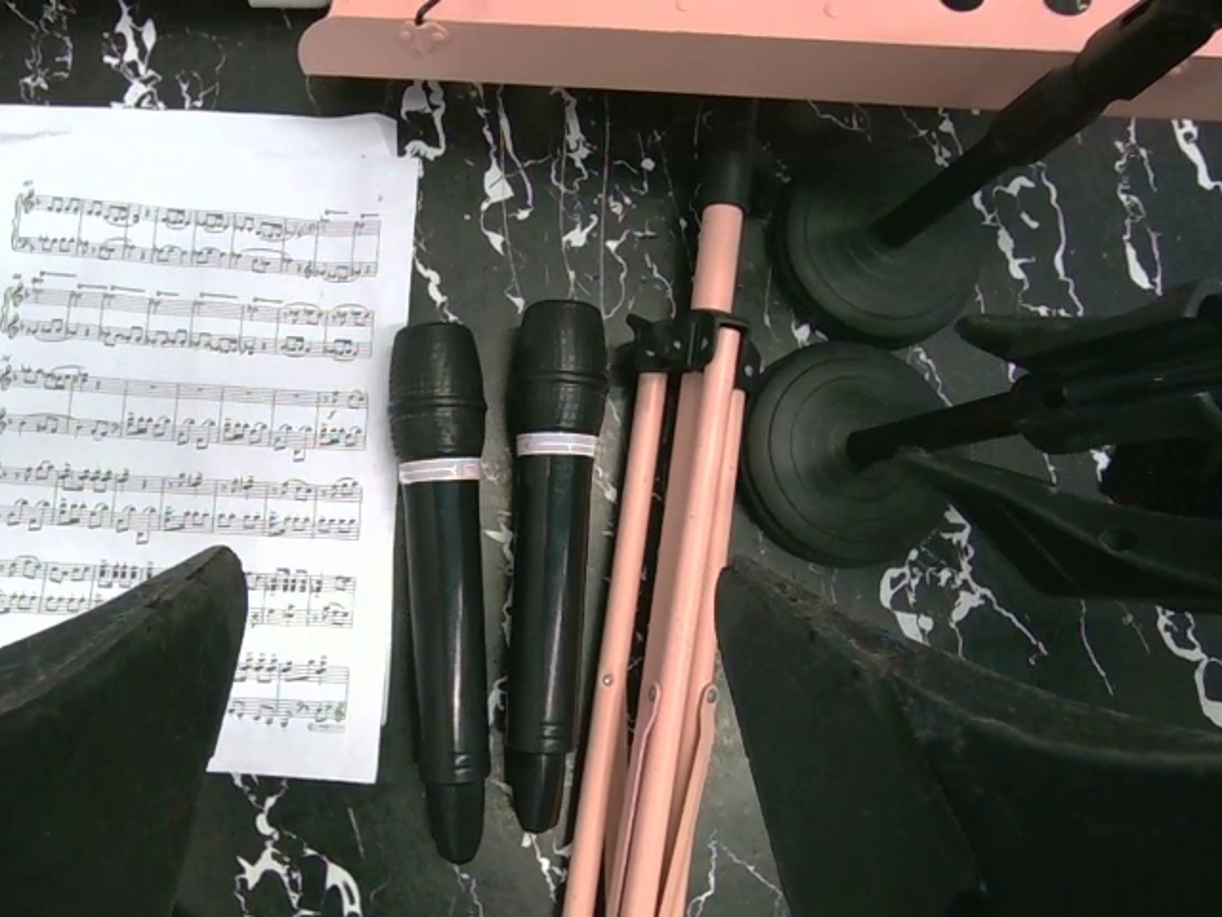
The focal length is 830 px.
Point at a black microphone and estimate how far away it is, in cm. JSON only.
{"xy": [436, 377], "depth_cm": 36.0}
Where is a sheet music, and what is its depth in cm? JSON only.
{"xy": [182, 272], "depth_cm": 39.7}
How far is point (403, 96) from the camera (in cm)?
42.0
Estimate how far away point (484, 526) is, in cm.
39.4
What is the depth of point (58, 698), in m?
0.085
